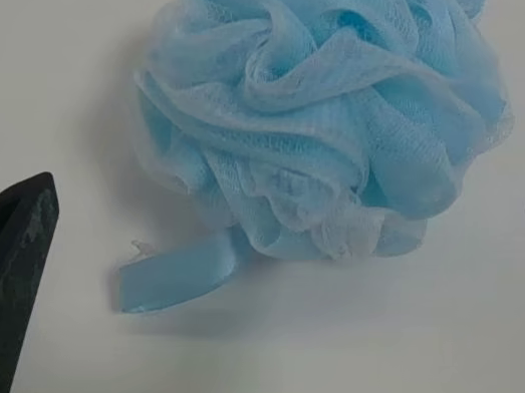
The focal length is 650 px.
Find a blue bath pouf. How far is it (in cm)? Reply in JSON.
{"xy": [317, 83], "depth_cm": 18.3}
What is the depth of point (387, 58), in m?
0.183
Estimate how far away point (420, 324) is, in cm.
25.5
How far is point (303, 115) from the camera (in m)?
0.188
